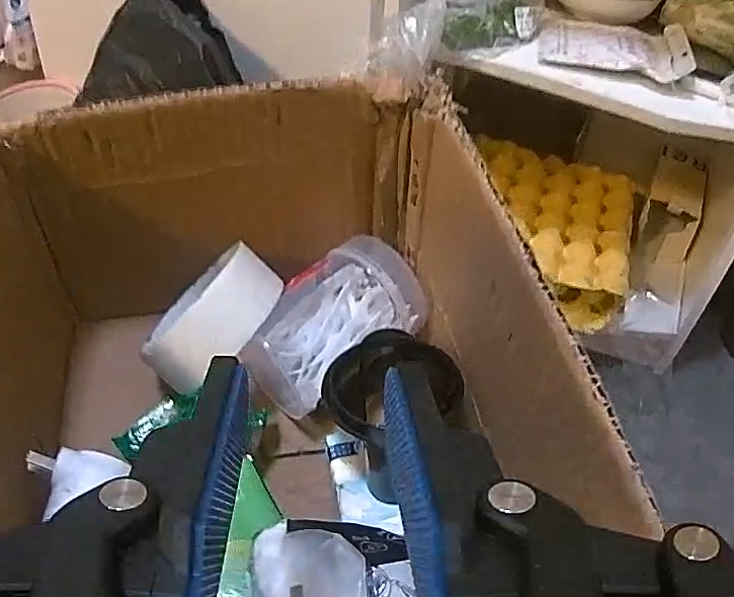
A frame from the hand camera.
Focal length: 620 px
From the lens, the spot at pixel (617,28) is about 27.0 inches away.
The image puts the spot at pixel (598,103) at a depth of 24.9 inches.
The camera sees the spot at pixel (579,393) at a depth of 7.2 inches.
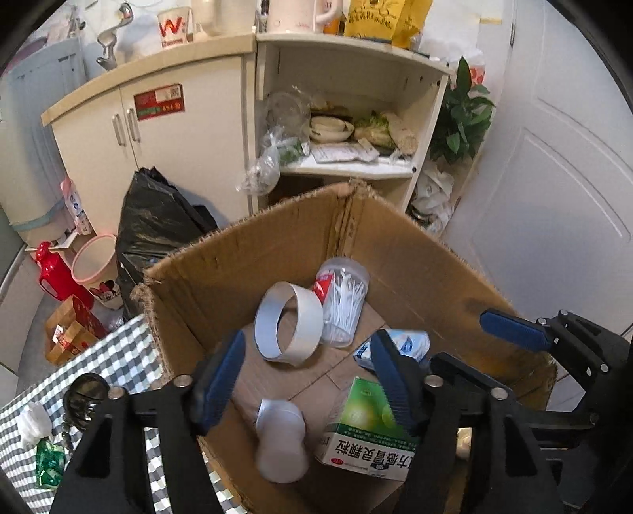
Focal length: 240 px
From the lens, the spot at pixel (375,395) is about 6.7 inches away.
The image puts the spot at pixel (438,263) at a depth of 8.0 inches.
The camera sees the spot at pixel (180,101) at a depth of 16.2 inches.
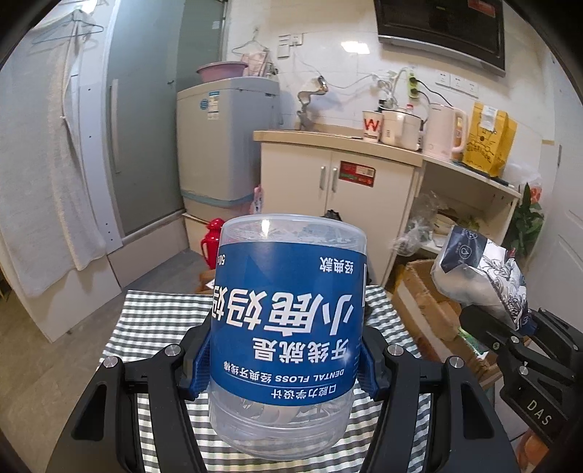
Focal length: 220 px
From the lens, the spot at pixel (336,81) is about 38.8 inches away.
The image puts the spot at pixel (282,247) at a depth of 2.5 inches.
The camera sees the spot at pixel (210,140) at a depth of 38.3 inches.
